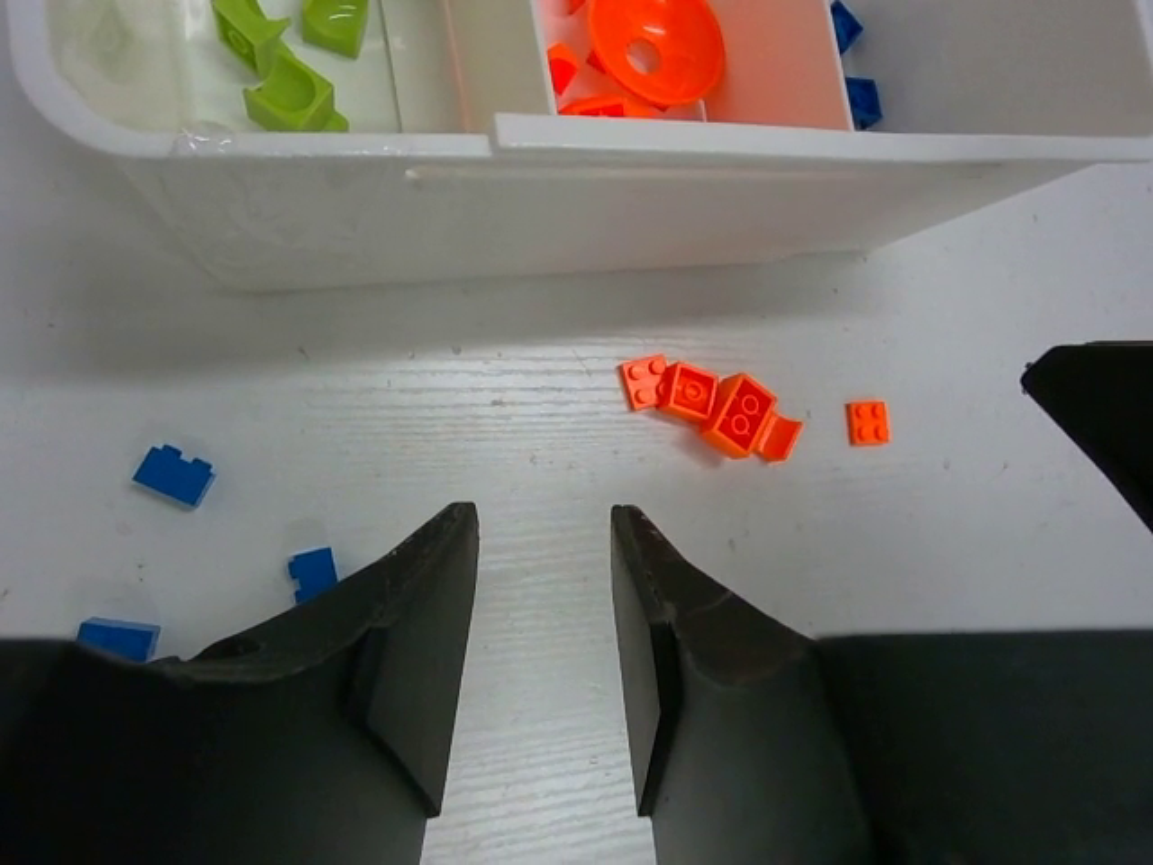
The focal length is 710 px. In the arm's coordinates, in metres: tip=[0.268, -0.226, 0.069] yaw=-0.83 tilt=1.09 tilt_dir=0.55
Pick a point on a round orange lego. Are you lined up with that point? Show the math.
Round orange lego: pixel (662, 45)
Spot straight below the gripper: (484, 532)
Gap right in the picture ≈ 0.048 m
Gap up in the picture ≈ 0.154 m
Picture right, in the arm's axes = (cos(yaw), sin(yaw)) = (cos(-0.83), sin(-0.83)) = (0.675, -0.738)
Picture up, in the arm's axes = (-sin(yaw), cos(yaw)) = (0.738, 0.675)
Move = gap right · picture right + gap up · picture up = 0.048 · (0.675, -0.738) + 0.154 · (0.738, 0.675) = (0.146, 0.069) m
New position = tip + move = (0.268, -0.226) + (0.146, 0.069) = (0.414, -0.157) m
Length of the move = √(0.146² + 0.069²) = 0.161 m
Lined up (within 0.02 m)? 0.161 ≥ 0.02, so no
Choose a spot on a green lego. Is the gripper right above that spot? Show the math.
Green lego: pixel (321, 31)
Spot straight below the gripper: (484, 532)
Gap right in the picture ≈ -0.054 m
Gap up in the picture ≈ 0.141 m
Picture right, in the arm's axes = (cos(yaw), sin(yaw)) = (cos(-0.83), sin(-0.83)) = (0.675, -0.738)
Picture up, in the arm's axes = (-sin(yaw), cos(yaw)) = (0.738, 0.675)
Move = gap right · picture right + gap up · picture up = -0.054 · (0.675, -0.738) + 0.141 · (0.738, 0.675) = (0.068, 0.135) m
New position = tip + move = (0.268, -0.226) + (0.068, 0.135) = (0.336, -0.091) m
Length of the move = √(0.068² + 0.135²) = 0.151 m
Lined up (within 0.02 m)? 0.151 ≥ 0.02, so no
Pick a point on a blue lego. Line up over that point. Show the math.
Blue lego: pixel (177, 478)
Spot straight below the gripper: (484, 532)
Gap right in the picture ≈ -0.081 m
Gap up in the picture ≈ 0.012 m
Picture right, in the arm's axes = (cos(yaw), sin(yaw)) = (cos(-0.83), sin(-0.83)) = (0.675, -0.738)
Picture up, in the arm's axes = (-sin(yaw), cos(yaw)) = (0.738, 0.675)
Move = gap right · picture right + gap up · picture up = -0.081 · (0.675, -0.738) + 0.012 · (0.738, 0.675) = (-0.046, 0.068) m
New position = tip + move = (0.268, -0.226) + (-0.046, 0.068) = (0.222, -0.158) m
Length of the move = √((-0.046)² + 0.068²) = 0.082 m
Lined up before the move (within 0.02 m)? 0.082 ≥ 0.02, so no
